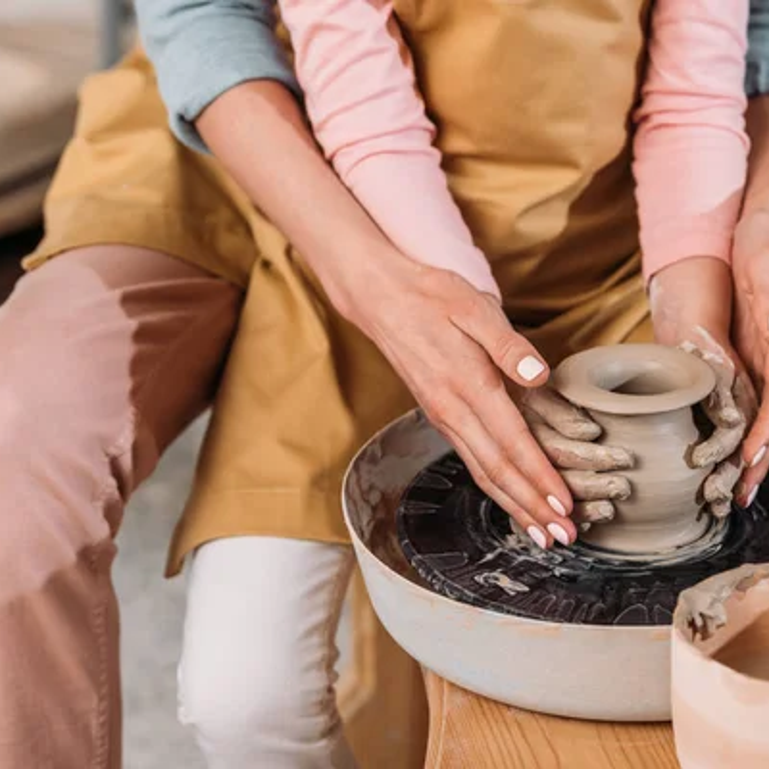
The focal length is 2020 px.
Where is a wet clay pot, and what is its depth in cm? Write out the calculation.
Pixel: (646, 431)
Edge pixels: (629, 345), (662, 550)
Size in pixels = √((662 − 629)² + (550 − 345)²) = 208 px
Real size ≈ 12.1 cm
Depth = focal length × real size / size in pixels = 2020 × 12.1 / 208 = 117.5 cm
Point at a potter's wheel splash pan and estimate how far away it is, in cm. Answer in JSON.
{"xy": [573, 646], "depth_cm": 107.4}
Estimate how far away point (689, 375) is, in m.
1.184
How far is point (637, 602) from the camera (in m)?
1.144
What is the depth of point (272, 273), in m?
1.433
